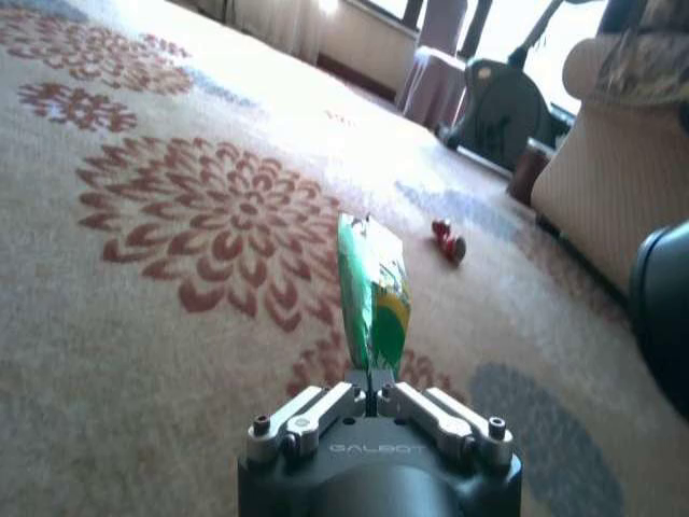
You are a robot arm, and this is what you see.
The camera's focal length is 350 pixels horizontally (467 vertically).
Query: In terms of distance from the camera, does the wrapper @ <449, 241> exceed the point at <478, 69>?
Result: no
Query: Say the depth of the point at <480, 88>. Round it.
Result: about 242 cm
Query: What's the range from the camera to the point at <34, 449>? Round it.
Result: about 28 cm
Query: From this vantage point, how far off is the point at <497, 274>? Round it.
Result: about 98 cm
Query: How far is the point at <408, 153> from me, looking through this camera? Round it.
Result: about 173 cm
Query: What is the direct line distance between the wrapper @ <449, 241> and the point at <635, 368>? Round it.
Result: about 52 cm
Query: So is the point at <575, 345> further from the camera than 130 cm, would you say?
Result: no
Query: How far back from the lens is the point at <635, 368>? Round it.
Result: about 87 cm
